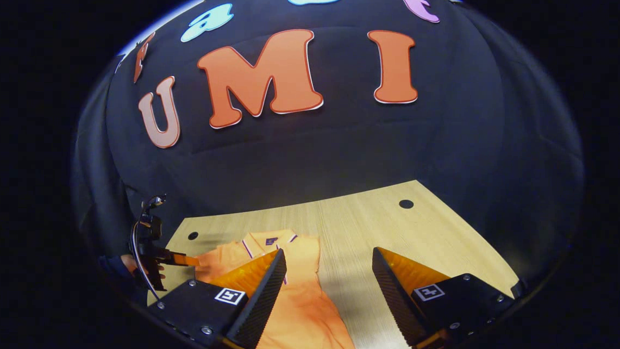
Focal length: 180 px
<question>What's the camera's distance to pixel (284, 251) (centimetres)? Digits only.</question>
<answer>41.5</answer>
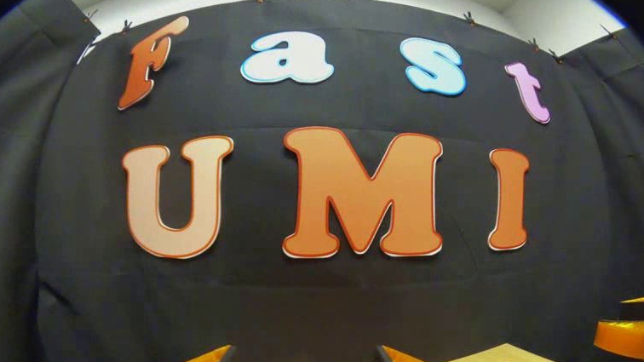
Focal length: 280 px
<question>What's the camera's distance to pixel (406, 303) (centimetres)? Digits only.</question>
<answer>58.7</answer>
